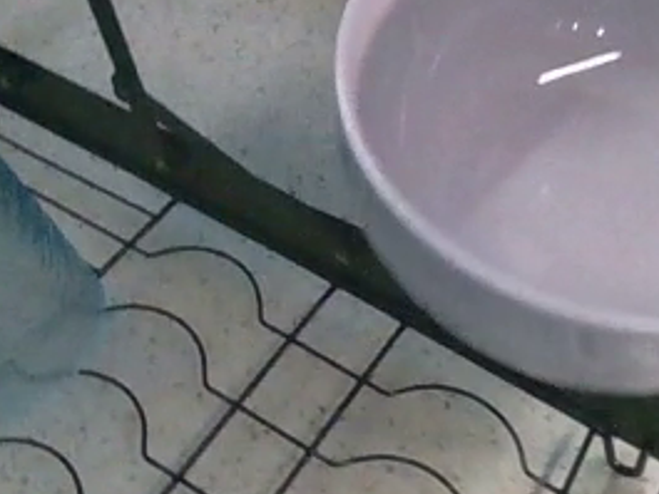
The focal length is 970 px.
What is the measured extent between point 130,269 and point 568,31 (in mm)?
248

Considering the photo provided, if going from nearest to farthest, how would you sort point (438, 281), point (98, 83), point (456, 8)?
point (438, 281) < point (456, 8) < point (98, 83)

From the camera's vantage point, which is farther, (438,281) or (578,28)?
(578,28)

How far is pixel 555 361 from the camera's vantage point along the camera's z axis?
0.213 m

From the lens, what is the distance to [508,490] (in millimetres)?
379

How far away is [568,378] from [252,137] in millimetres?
313

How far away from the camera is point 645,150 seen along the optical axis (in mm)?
285

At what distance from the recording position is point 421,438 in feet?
1.304

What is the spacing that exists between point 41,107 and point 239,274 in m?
0.119

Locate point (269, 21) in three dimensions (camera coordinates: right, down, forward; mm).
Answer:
(-31, -126, 555)

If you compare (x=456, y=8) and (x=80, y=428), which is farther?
(x=80, y=428)

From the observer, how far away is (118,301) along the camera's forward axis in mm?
455

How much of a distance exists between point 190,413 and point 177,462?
0.022 m

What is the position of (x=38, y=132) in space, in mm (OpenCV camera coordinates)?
(-144, -57, 519)

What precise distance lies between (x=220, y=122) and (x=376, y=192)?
310 mm

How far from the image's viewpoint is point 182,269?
463 millimetres

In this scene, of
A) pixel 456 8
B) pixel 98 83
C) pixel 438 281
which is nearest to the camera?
pixel 438 281

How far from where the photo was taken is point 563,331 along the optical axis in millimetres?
202

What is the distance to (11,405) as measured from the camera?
0.418 metres

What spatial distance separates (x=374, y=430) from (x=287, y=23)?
0.831 feet

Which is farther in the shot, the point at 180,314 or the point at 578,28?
the point at 180,314

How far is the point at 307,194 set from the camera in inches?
18.92

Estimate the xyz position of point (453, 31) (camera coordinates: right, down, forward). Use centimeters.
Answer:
(3.7, -6.4, 28.5)
